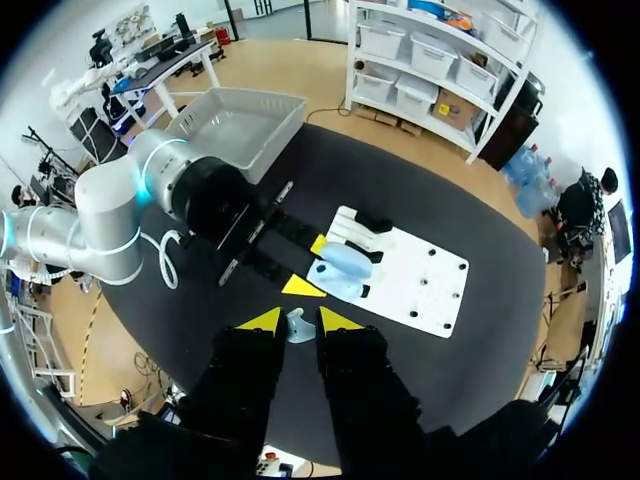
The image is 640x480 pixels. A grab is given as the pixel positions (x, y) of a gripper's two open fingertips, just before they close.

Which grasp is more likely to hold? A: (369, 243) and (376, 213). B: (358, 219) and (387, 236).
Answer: A

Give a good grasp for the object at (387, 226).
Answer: [[365, 243], [377, 212]]

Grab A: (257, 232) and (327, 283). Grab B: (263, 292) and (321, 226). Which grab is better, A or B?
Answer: B

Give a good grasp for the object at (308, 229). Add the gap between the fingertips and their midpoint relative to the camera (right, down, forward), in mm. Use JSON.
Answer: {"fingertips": [[254, 283], [325, 230]], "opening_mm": 90, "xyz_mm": [-17, 23, 210]}

